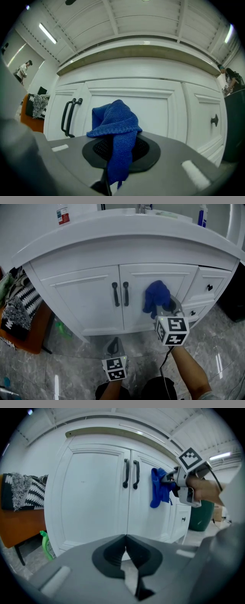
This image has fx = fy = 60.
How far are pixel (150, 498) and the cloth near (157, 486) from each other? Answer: 5.4 cm
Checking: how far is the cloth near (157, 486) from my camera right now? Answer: 20.0 cm
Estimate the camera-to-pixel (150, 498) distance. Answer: 22.2 cm
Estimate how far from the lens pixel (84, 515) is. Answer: 16.3 cm
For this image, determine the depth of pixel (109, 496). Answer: 18.2 cm
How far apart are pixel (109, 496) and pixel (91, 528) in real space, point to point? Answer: 12.2 cm
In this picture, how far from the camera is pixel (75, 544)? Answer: 15.3 cm
